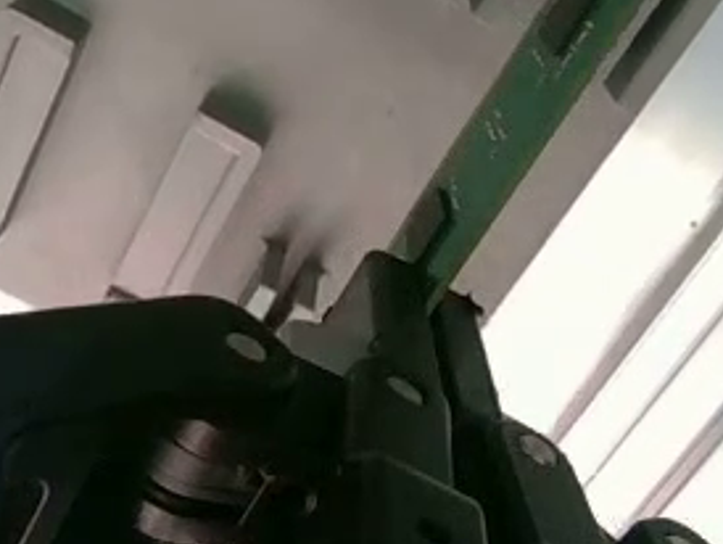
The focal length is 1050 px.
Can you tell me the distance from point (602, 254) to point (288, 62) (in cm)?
9.4

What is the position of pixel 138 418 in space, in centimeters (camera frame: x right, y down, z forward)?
(-2.2, 1.4, 10.1)

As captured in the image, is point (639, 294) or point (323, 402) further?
point (639, 294)

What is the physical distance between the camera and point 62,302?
0.897 feet

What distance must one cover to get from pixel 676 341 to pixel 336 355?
0.171 metres

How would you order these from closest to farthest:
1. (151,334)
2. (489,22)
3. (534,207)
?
(151,334)
(489,22)
(534,207)

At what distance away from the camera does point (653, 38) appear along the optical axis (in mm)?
223

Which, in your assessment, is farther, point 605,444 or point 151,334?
point 605,444

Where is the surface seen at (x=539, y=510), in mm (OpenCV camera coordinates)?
(20, 27, 115)

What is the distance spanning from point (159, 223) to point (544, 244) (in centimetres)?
9.7

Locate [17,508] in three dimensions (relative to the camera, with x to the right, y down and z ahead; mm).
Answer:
(-32, 22, 95)

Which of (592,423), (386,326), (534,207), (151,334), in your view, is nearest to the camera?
(151,334)

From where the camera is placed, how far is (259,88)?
0.249 metres

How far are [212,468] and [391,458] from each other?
20 millimetres

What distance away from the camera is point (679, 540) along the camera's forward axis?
124 mm

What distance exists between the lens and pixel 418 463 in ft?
0.360

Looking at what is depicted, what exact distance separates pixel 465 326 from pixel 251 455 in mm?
53

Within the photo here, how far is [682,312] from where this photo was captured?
0.280 m

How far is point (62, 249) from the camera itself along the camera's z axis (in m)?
0.267

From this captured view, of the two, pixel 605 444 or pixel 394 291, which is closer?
pixel 394 291

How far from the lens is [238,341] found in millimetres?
118

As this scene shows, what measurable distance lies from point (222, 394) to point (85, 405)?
1.7cm

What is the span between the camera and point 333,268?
0.878ft
